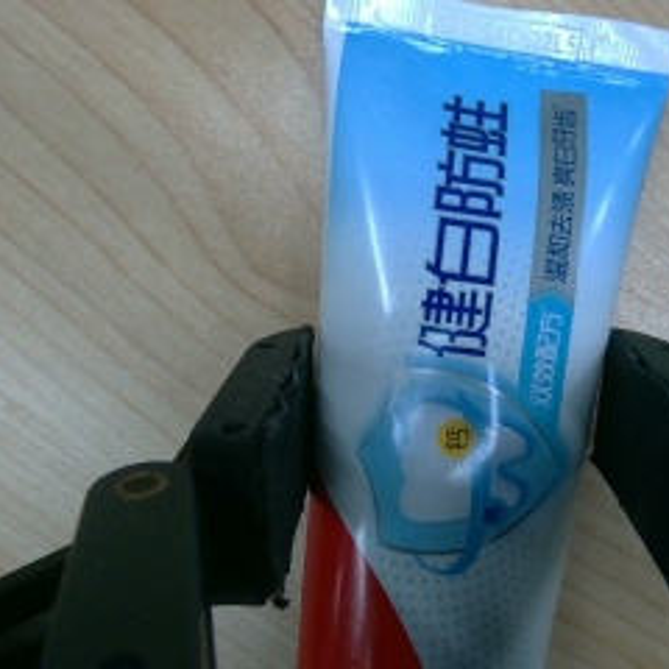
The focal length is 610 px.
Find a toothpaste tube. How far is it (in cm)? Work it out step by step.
Location: (500, 104)
Endpoints: (322, 332), (603, 343)
Apparent span = sqrt((603 - 322)^2 + (343 - 332)^2) = 281 px
Real span: about 3.8 cm
Distance from the camera = focal length * real span / apparent span = 610 * 3.8 / 281 = 8.2 cm
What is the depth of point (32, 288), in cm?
11.1
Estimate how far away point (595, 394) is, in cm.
8.5
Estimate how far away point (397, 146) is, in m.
0.081
